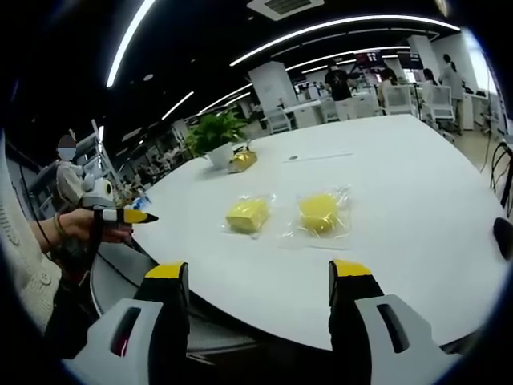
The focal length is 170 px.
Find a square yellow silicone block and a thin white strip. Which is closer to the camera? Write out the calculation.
Square yellow silicone block: pixel (246, 216), depth ≈ 37.8 cm
Thin white strip: pixel (191, 92), depth ≈ 440.0 cm
Compare the depths: 37.8 < 440.0
Closer: square yellow silicone block
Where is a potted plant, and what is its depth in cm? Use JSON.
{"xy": [211, 138], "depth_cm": 85.2}
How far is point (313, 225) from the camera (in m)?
0.309
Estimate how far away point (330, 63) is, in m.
2.092
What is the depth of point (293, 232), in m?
0.335
